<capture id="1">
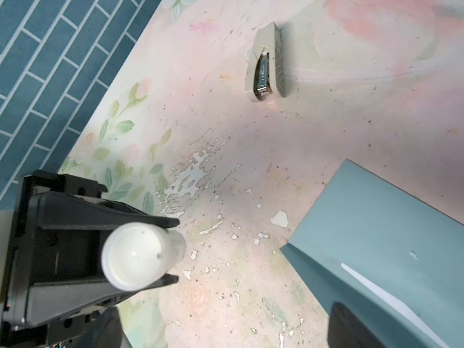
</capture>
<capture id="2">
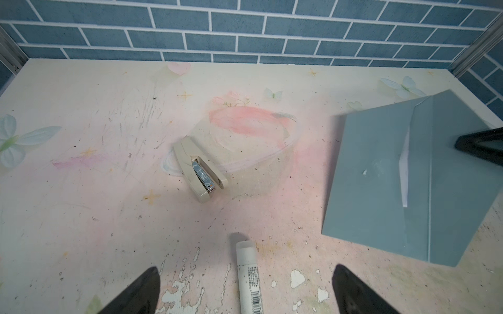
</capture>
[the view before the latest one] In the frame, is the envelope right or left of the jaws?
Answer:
right
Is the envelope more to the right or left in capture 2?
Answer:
right
